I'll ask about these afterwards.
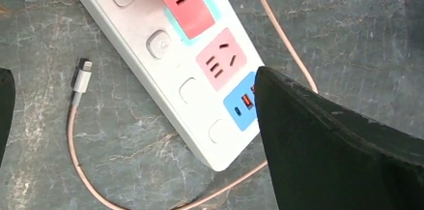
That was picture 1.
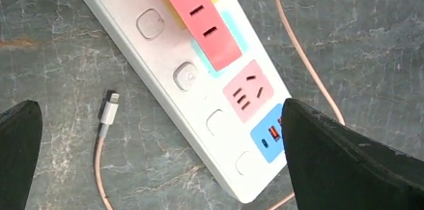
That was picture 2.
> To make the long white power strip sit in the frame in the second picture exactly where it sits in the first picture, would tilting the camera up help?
no
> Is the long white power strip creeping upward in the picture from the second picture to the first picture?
yes
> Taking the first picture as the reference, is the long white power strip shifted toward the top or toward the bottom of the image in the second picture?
toward the bottom
